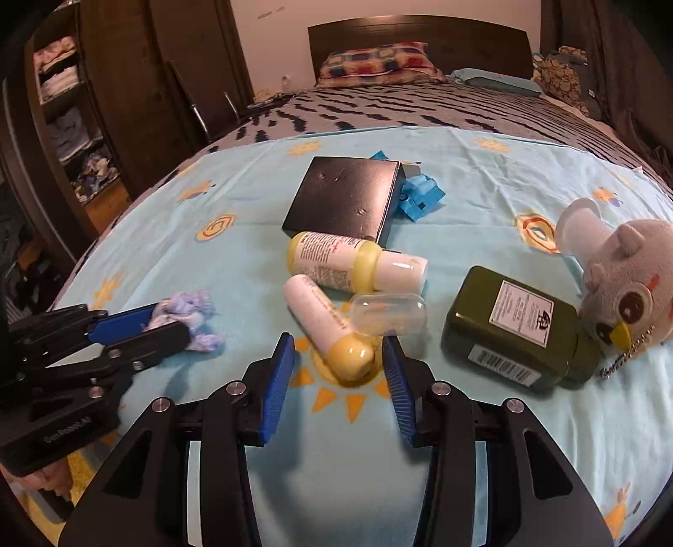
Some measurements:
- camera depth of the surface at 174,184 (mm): 402
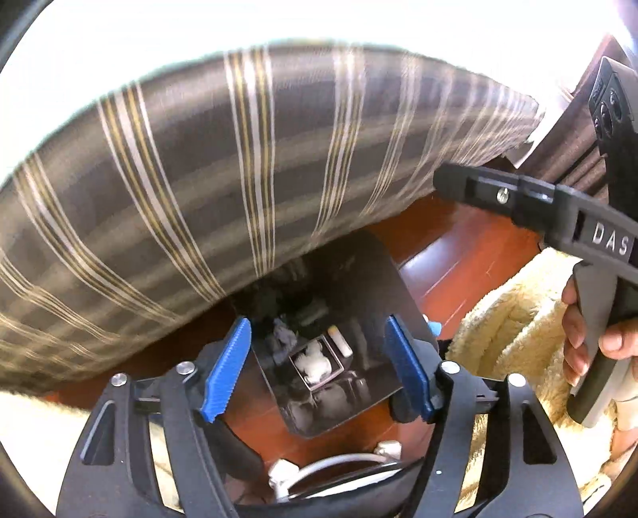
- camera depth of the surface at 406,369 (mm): 84
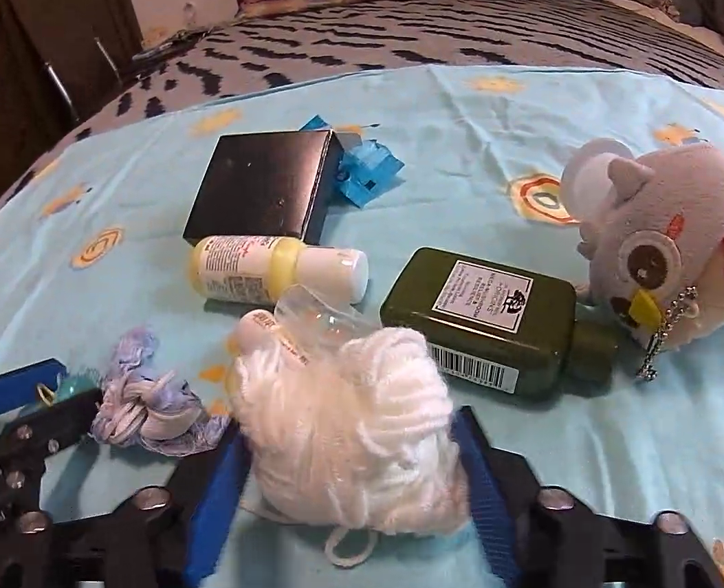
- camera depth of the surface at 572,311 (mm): 128
